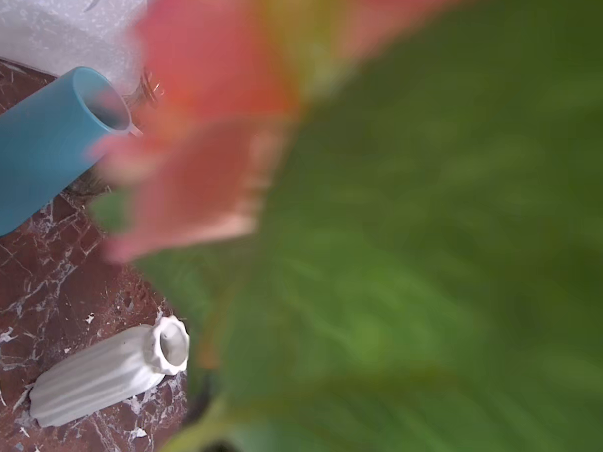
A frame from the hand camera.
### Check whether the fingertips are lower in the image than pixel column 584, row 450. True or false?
False.

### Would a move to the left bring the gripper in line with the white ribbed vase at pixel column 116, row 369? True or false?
true

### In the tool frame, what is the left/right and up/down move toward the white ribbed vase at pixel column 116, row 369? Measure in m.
Move the gripper 0.140 m to the left and 0.191 m down.

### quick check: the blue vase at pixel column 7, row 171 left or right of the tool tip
Should be left.

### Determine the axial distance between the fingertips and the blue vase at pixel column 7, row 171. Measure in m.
Approximately 0.238 m.

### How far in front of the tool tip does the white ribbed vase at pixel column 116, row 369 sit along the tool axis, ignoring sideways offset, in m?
About 0.149 m, forward only.

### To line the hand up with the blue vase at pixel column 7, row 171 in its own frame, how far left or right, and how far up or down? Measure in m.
The in-plane displacement from the gripper axis to the blue vase at pixel column 7, row 171 amounts to 0.251 m to the left and 0.039 m down.

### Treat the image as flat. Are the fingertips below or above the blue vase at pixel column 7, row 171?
The fingertips appear below the blue vase at pixel column 7, row 171 in the image.

